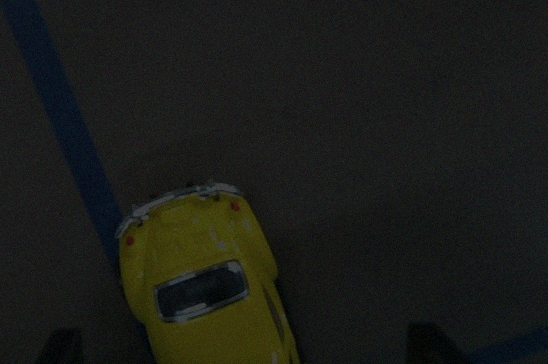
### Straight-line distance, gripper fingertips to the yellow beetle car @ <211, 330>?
Roughly 2.2 cm.

